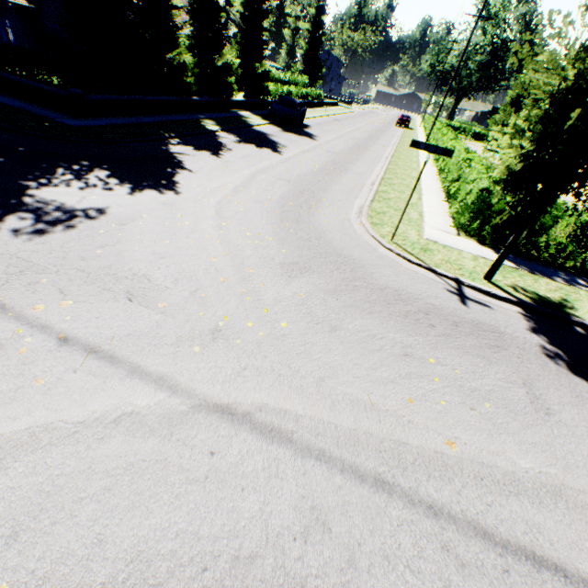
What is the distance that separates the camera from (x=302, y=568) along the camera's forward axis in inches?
96.7

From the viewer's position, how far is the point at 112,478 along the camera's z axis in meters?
2.69

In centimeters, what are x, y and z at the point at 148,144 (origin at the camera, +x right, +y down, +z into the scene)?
(-558, -572, 1127)

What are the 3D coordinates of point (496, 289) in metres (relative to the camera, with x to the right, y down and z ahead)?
(4.90, -0.10, 7.11)

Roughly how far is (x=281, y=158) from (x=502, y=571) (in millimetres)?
14398

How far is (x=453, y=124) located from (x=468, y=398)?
210 ft

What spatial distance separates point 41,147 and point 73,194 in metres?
3.71

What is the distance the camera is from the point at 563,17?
4766 mm

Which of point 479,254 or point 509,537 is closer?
point 509,537

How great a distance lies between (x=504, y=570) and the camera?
8.99 feet

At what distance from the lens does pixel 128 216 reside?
6.57 m

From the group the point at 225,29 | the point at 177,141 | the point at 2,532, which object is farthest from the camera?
the point at 225,29

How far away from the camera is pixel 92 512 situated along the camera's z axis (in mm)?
2475

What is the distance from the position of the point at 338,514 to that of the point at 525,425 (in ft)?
10.3

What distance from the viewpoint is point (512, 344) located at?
562 centimetres

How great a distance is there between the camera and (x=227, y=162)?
11.5m

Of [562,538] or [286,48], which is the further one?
[286,48]

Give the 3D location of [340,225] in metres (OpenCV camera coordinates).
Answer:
(1.36, -2.00, 8.59)

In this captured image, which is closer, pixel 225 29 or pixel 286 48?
pixel 225 29

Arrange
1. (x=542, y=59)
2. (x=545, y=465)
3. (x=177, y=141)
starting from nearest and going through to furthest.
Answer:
(x=545, y=465), (x=542, y=59), (x=177, y=141)

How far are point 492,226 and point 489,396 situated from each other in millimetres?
6706

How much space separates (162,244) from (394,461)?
17.8 feet

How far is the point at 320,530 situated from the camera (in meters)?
2.69
